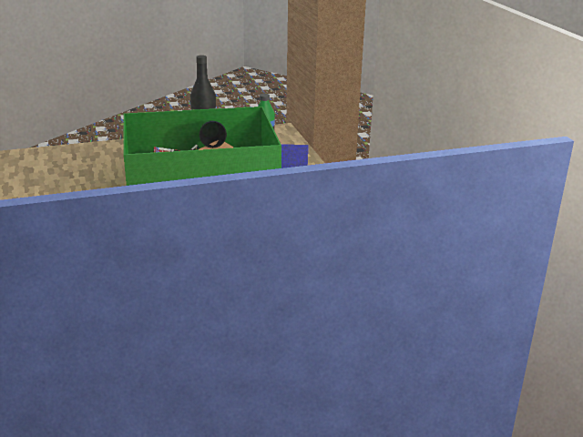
The 3D distance between the point at (162, 117) and the cup at (212, 134) comes to 0.15 m.
The estimated depth of the cup at (212, 134) from the camera is 2.14 m.
The point at (133, 181) and the point at (182, 80) are 3.78 m apart.
The point at (166, 137) and the point at (296, 328) sit about 1.16 m from each other.
The distance between the camera and the point at (296, 328) comes out to 1.15 m.
The camera is separated from the point at (181, 146) by 2.19 m.
The depth at the point at (218, 166) is 1.92 m.
The point at (218, 166) and the point at (181, 146) sit about 0.31 m from each other.
